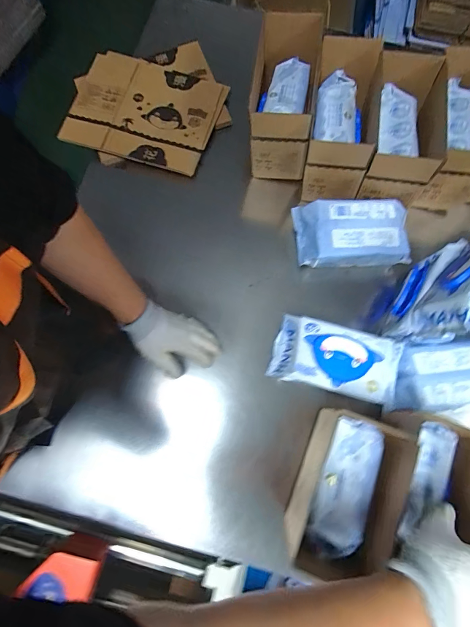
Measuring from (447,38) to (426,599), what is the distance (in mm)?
993

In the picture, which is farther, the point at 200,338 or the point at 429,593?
the point at 200,338

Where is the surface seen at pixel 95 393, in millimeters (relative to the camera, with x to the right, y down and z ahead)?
(-260, 150, 599)

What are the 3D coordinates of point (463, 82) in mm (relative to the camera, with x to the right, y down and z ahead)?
(411, -414, 575)

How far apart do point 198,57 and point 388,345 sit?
70.5 centimetres

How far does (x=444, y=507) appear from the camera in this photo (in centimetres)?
35.4

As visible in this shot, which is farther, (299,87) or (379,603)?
(299,87)

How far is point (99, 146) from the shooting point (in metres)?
0.629

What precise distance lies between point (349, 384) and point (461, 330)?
173 mm

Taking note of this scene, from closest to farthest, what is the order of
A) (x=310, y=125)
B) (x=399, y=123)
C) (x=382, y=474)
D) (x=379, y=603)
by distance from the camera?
(x=379, y=603) < (x=382, y=474) < (x=310, y=125) < (x=399, y=123)

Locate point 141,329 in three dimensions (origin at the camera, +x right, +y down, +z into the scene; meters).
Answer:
(-0.142, 0.024, 0.486)

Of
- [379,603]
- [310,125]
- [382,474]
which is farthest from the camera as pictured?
[310,125]

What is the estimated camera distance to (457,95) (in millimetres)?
565

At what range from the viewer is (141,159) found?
629mm

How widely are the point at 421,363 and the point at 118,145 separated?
0.677m

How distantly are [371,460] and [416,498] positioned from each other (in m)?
0.073

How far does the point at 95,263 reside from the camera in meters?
0.438

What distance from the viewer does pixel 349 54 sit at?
52.3 centimetres

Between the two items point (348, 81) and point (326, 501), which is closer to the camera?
point (326, 501)

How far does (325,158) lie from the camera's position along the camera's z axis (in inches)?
20.28

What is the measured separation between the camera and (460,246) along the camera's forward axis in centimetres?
52.4

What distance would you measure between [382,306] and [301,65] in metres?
0.477

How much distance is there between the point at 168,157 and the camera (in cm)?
62.4
